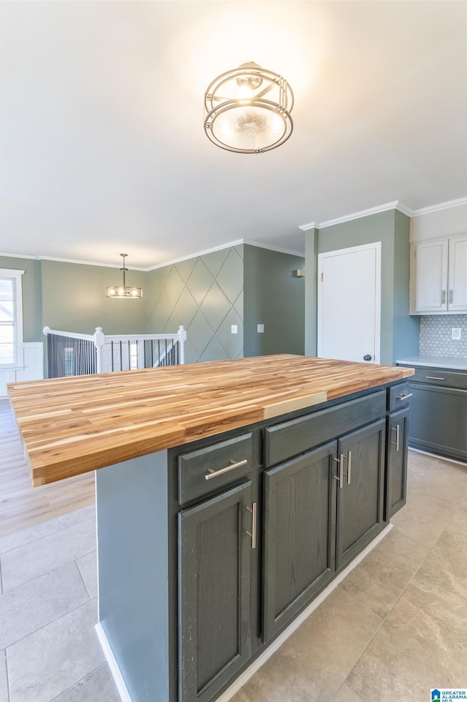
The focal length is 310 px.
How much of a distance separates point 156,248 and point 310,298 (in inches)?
97.1

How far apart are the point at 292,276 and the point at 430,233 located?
83.1 inches

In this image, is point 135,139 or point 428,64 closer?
point 428,64

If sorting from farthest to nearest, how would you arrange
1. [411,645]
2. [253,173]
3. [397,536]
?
1. [253,173]
2. [397,536]
3. [411,645]

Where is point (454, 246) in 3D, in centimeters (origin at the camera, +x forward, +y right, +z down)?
(295, 208, -98)

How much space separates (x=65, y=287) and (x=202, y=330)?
2.53m

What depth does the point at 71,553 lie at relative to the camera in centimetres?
175

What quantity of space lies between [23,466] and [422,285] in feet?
13.7

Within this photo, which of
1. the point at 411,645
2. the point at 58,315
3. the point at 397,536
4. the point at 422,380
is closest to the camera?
the point at 411,645

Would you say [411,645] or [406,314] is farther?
[406,314]

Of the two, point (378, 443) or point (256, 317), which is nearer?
point (378, 443)

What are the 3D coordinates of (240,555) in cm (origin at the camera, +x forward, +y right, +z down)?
(96, 2, 63)

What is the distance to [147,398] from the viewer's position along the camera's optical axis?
1036 mm

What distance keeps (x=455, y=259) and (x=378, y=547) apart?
8.56 ft

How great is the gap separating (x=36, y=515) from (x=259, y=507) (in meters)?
1.89

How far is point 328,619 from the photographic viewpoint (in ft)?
4.43

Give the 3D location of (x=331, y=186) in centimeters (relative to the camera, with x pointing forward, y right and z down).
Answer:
(262, 82, -138)

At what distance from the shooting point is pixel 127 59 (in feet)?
4.53

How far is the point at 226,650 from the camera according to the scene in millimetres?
959

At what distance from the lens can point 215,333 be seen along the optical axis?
475 cm

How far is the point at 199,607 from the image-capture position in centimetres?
86

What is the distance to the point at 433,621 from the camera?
134 centimetres

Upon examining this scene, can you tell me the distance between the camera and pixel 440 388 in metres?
2.83
